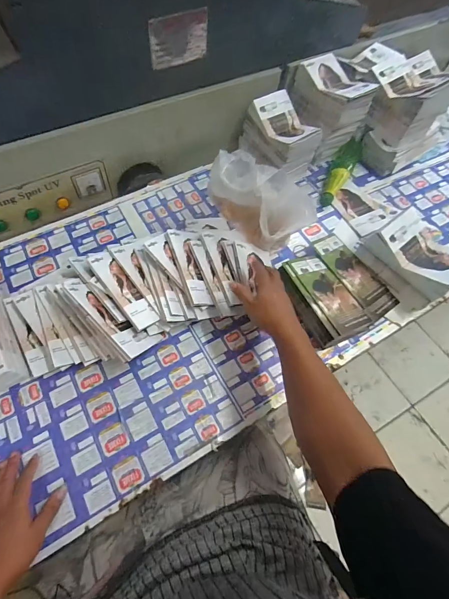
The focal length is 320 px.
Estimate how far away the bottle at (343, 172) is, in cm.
84.2
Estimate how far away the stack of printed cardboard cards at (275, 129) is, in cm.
83.3
